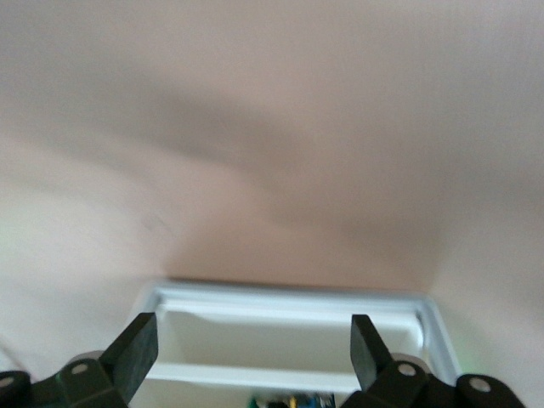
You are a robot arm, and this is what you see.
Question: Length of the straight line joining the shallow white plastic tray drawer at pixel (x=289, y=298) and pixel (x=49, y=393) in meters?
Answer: Around 0.253 m

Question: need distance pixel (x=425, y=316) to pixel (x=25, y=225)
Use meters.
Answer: Around 0.397 m

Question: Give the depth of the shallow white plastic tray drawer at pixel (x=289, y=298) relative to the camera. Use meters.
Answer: Around 0.336 m

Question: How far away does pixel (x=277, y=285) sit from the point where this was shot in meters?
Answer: Around 0.338 m

